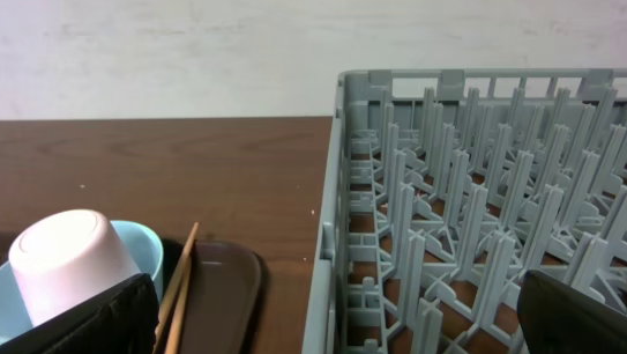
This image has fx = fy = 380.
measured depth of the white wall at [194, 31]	562 mm
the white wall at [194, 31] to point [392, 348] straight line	511 mm
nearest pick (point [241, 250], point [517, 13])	Point [241, 250]
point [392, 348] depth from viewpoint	249 mm
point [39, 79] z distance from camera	624 mm
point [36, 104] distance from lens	651 mm
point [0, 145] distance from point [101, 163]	199 mm
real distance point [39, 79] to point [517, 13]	749 mm
